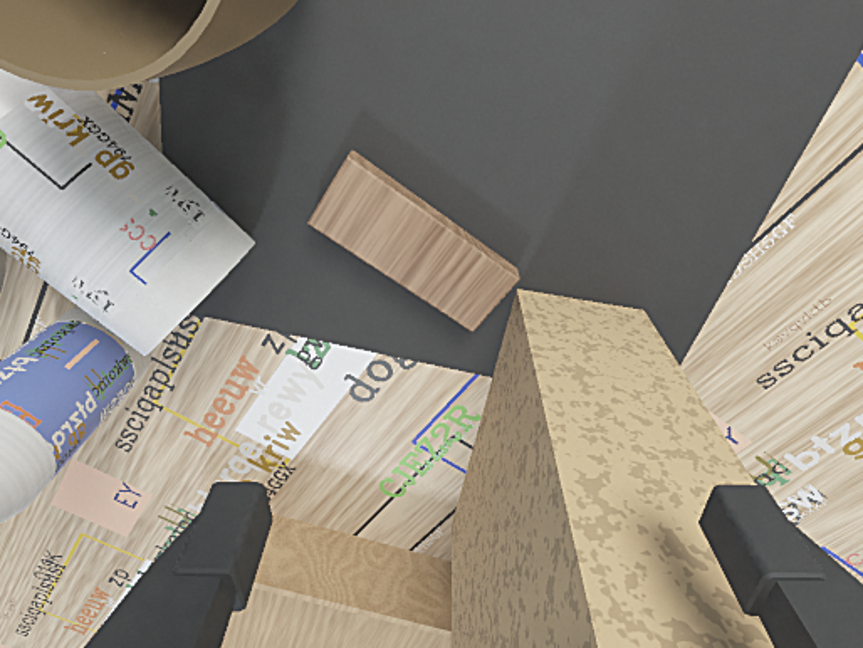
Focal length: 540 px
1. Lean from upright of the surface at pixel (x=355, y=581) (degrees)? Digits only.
0
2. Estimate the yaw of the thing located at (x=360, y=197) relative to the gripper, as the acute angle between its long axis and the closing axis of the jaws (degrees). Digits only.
36
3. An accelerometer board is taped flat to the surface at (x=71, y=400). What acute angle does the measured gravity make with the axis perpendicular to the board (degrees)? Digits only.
90
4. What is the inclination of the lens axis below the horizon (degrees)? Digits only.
61
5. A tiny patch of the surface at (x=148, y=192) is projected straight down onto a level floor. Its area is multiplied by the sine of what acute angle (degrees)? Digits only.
24
